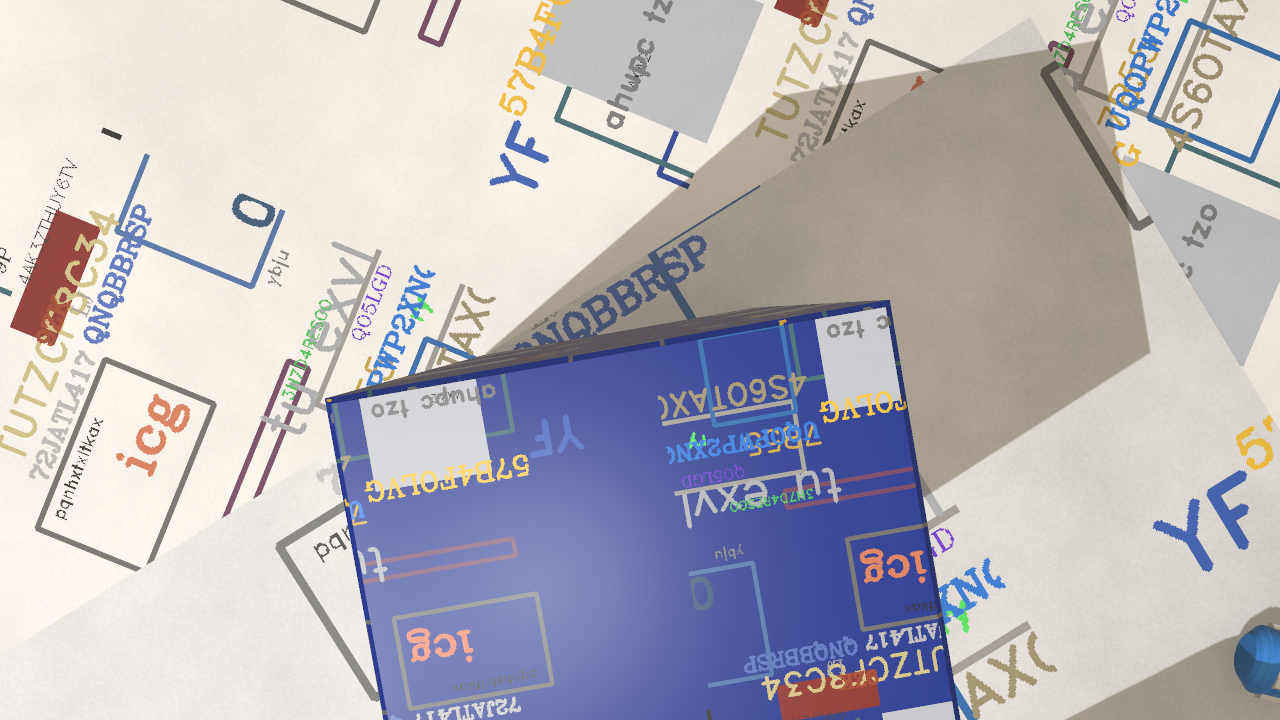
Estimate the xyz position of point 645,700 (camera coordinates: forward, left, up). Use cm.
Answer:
(17.5, -0.1, -4.3)

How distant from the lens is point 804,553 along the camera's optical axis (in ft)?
0.572

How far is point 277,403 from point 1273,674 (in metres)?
0.261

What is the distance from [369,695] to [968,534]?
0.162 meters

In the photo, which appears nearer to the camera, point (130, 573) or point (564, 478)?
point (564, 478)

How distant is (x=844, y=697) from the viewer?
0.175 metres

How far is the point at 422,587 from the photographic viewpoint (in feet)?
0.571

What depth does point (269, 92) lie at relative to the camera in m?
0.359

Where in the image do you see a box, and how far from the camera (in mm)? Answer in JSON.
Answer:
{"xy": [650, 527], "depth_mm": 174}

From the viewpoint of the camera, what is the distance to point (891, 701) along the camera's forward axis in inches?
6.89

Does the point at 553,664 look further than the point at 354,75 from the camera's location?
No

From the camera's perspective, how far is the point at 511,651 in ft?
0.572

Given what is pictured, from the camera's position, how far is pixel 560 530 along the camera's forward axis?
0.174 m

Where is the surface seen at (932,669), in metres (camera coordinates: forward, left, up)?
(0.175, -0.037, -0.039)

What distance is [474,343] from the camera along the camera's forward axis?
1.185 ft

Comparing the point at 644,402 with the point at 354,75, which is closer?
the point at 644,402

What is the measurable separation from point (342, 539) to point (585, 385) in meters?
0.206

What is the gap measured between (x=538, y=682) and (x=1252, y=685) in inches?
9.72
